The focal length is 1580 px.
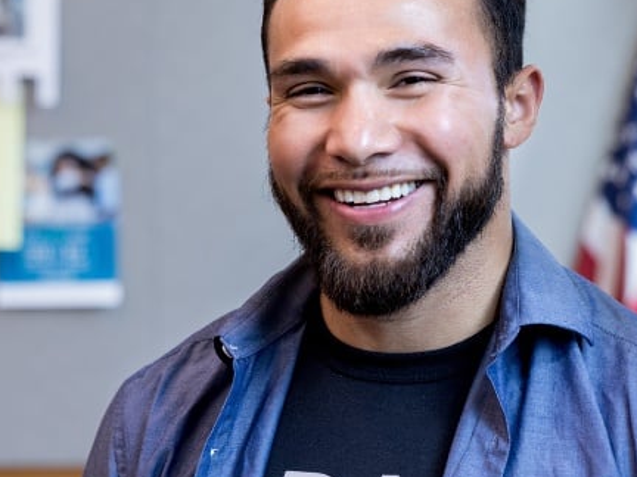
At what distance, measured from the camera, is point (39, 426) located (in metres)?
2.75

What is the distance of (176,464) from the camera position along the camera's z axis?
1.42 metres

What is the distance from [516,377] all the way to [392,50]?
29 cm

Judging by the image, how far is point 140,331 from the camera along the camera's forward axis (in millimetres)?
2747

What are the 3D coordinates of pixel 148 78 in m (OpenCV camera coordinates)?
(-0.29, -0.27, 2.73)

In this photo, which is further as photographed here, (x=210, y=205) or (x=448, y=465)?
(x=210, y=205)

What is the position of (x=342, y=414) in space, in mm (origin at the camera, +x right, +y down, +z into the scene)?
(21, 153, 1364)

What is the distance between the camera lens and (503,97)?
1.39 m

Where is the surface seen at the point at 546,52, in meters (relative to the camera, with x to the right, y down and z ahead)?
(0.39, -0.32, 2.73)

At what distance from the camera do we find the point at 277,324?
1.45 m

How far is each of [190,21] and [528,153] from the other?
2.05ft

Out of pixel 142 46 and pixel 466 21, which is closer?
pixel 466 21

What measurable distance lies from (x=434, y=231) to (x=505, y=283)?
0.08m

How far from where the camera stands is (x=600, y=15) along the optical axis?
2726 mm

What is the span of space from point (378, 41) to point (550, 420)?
339 mm

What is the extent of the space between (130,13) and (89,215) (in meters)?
0.35

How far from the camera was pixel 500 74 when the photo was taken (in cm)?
138

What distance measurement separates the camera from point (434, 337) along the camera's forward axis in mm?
1369

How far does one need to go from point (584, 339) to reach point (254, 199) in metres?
1.48

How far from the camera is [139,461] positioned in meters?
1.43

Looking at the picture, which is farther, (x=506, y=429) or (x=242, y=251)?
(x=242, y=251)
